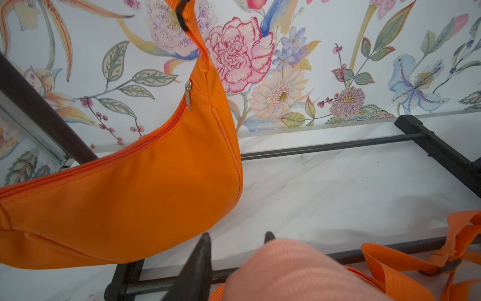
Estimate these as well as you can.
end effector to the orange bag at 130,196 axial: 8.9cm.
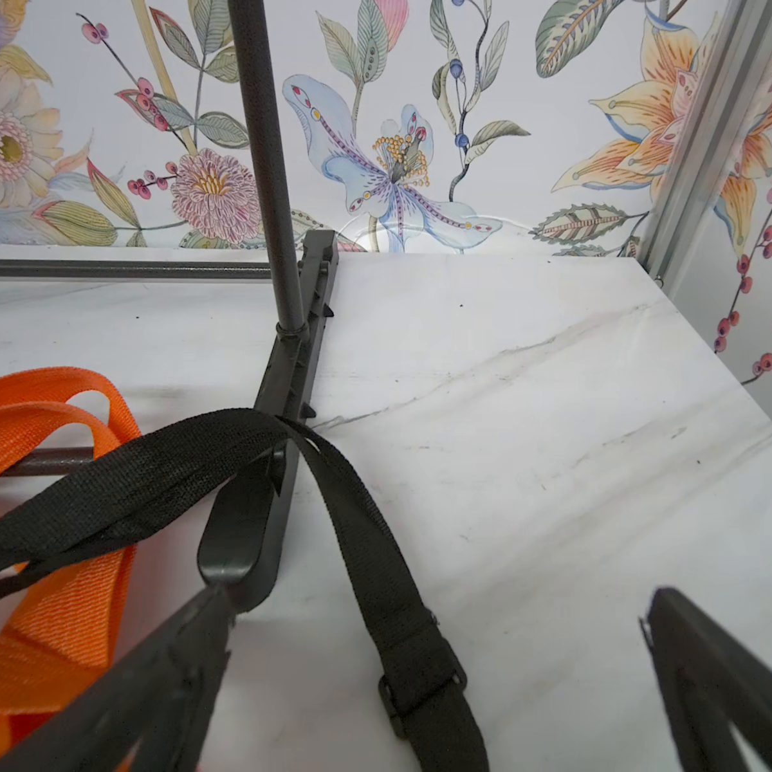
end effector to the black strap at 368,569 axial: 6.9cm.
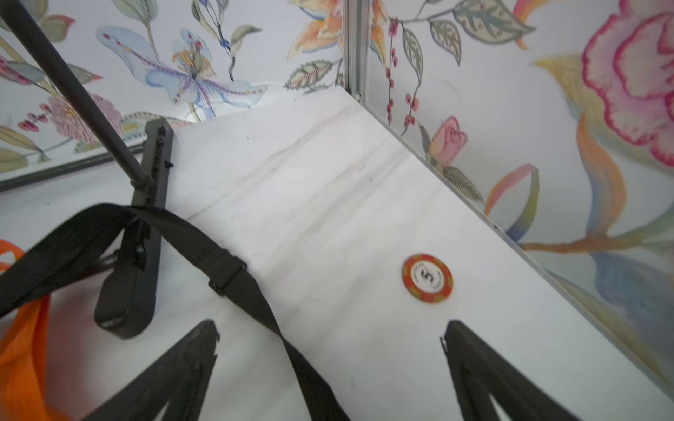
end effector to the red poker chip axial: 8.7cm.
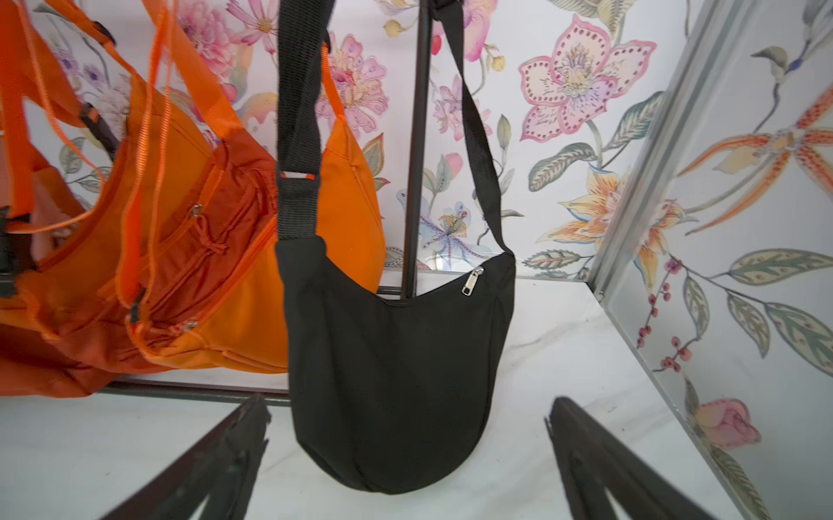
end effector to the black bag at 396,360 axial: 14.5cm.
